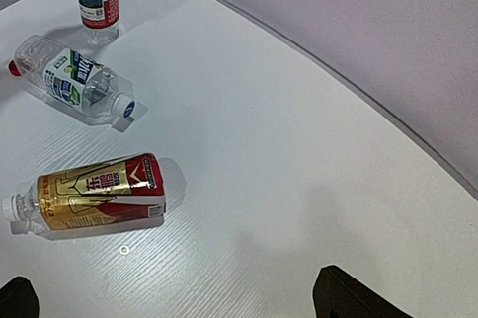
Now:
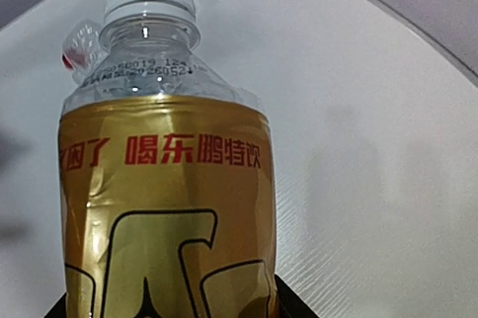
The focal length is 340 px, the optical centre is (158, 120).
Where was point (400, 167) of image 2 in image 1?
[287, 144]
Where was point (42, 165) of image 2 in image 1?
out of view
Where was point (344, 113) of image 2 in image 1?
[239, 107]
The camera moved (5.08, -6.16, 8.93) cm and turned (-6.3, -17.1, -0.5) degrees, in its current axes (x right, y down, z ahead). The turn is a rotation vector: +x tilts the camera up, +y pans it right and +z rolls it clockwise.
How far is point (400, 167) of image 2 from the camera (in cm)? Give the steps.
In image 1: (287, 144)
Lens distortion: too large to triangulate
Depth by eye: about 30.2 cm
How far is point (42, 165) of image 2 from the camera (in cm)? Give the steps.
In image 1: out of view, so can't triangulate
Depth by eye: about 40.5 cm
